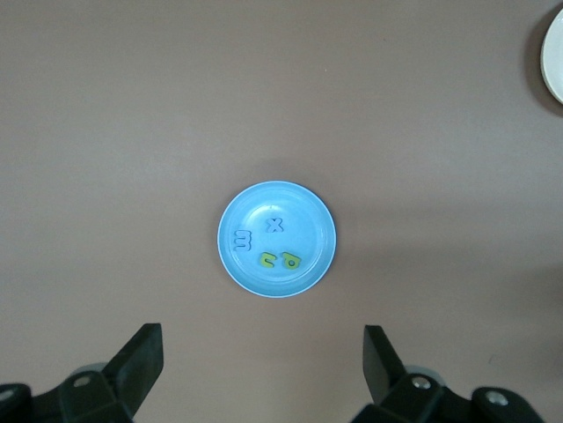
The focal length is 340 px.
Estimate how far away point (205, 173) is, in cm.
58.9
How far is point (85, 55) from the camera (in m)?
0.567
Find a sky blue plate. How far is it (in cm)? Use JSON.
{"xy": [299, 233], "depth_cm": 59.7}
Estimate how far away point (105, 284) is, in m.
0.606
